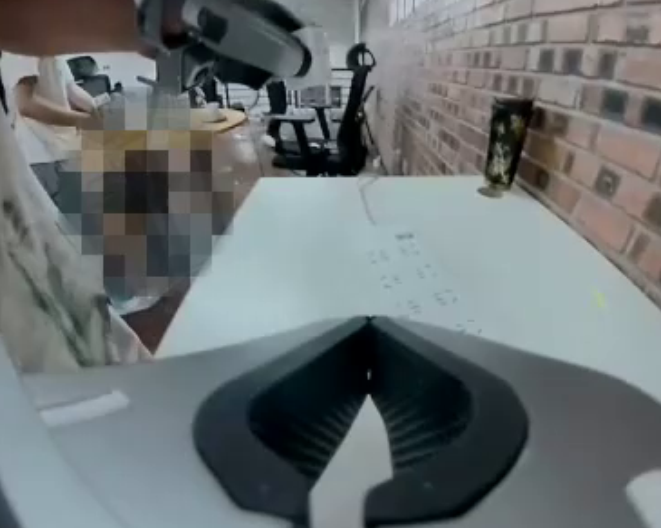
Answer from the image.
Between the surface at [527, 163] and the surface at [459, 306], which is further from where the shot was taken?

the surface at [527, 163]

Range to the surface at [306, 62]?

That's 14.8 cm.

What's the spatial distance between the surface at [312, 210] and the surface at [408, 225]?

I get 16.4 cm.

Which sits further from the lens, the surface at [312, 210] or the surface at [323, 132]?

The surface at [323, 132], by depth.

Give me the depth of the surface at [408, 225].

Roughly 41.2 cm.

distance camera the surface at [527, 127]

42.6 cm from the camera.

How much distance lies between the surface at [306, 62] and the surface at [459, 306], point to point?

I'd say 27.6 cm.

